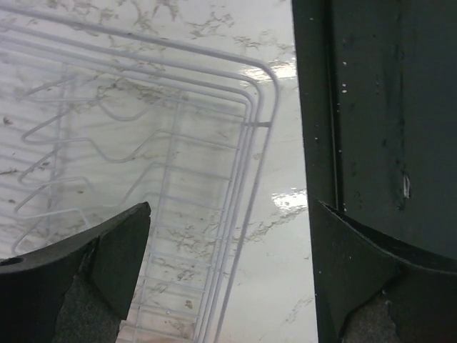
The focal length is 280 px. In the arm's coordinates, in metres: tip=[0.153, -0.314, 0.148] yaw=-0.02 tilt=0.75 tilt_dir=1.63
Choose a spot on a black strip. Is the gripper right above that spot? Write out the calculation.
Black strip: at (386, 106)
Where the gripper would land: (242, 173)
Offset right in the image ~ 0.140 m
Offset up in the image ~ 0.065 m
Image right, in the arm's axes = (cos(yaw), sin(yaw)) = (cos(-0.02), sin(-0.02)) = (1.000, -0.020)
Image up, in the arm's axes = (-sin(yaw), cos(yaw)) = (0.020, 1.000)
Move = offset right * image right + offset up * image up = 0.140 * (1.000, -0.020) + 0.065 * (0.020, 1.000) = (0.141, 0.062) m
Target = tip + move = (0.153, -0.314) + (0.141, 0.062) = (0.294, -0.252) m
Length of the move = sqrt(0.141**2 + 0.062**2) = 0.154 m
Lined up (within 0.02 m)? 0.154 >= 0.02, so no
